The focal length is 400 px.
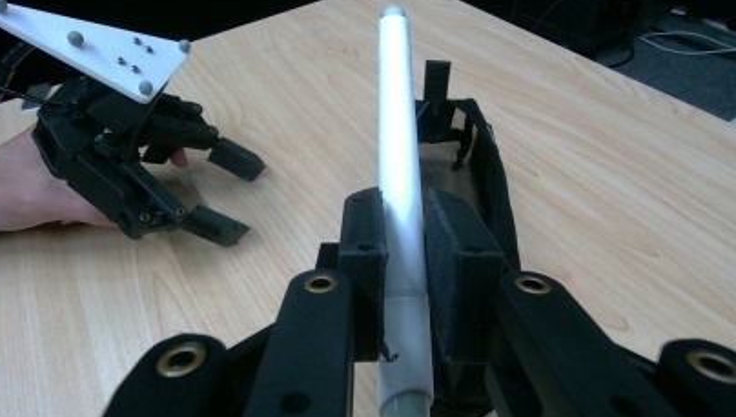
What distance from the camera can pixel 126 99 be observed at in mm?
213

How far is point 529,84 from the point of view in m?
0.407

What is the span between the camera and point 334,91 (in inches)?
16.04

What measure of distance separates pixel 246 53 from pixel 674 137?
0.447 meters

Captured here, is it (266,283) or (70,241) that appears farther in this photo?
(70,241)

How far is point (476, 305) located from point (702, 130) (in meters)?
0.400

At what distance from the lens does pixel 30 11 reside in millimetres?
177

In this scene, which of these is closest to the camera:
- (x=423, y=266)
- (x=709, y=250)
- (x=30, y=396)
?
(x=423, y=266)

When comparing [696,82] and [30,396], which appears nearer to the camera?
[30,396]

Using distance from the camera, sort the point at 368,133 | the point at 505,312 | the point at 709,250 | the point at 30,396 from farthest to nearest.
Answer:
the point at 368,133 > the point at 709,250 > the point at 30,396 > the point at 505,312

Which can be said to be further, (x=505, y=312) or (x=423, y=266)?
(x=423, y=266)

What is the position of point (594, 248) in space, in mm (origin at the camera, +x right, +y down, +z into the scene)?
(157, 28, 275)

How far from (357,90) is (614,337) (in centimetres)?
30.8

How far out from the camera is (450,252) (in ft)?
0.254

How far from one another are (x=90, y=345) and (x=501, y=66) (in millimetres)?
440

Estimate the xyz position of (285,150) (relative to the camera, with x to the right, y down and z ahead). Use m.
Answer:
(-0.074, -0.052, 0.351)

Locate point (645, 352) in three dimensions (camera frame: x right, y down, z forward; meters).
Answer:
(0.160, 0.083, 0.228)

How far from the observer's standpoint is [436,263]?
0.088m

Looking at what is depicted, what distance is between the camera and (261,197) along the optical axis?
0.315 metres

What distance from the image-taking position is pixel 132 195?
0.738 feet

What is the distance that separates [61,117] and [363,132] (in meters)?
0.223

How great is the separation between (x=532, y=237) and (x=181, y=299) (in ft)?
0.801

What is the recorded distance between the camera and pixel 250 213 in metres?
0.304
